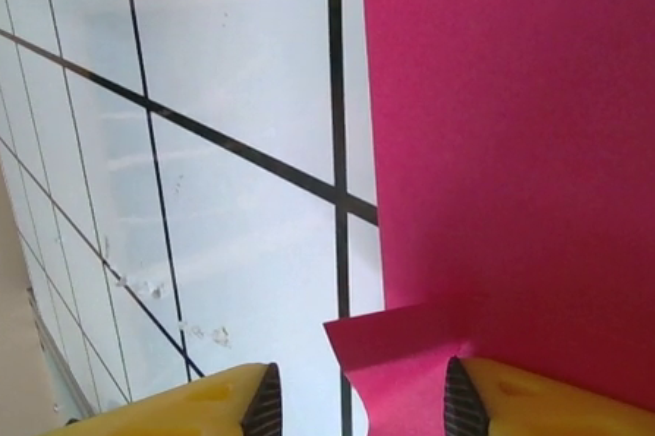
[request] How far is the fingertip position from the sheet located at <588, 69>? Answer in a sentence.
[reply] The sheet located at <588, 69> sits 0.059m from the gripper's fingertips.
